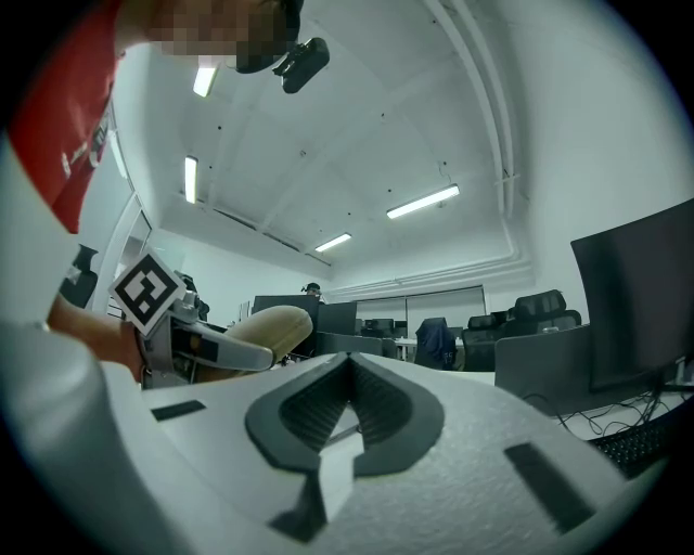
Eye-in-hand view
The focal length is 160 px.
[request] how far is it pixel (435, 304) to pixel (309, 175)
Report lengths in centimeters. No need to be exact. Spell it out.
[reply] Three hundred fifty-six centimetres.
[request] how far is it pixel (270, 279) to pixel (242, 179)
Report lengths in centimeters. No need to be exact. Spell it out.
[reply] Two hundred sixty-six centimetres.
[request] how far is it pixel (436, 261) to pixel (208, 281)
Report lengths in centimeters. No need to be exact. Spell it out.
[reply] Five hundred twenty-seven centimetres.
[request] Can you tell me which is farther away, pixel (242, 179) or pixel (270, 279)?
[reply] Pixel (270, 279).
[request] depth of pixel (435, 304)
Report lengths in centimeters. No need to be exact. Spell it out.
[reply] Three hundred thirty-three centimetres.
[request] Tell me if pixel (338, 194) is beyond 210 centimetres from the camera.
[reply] Yep.
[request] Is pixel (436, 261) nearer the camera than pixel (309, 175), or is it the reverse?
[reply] Pixel (309, 175).
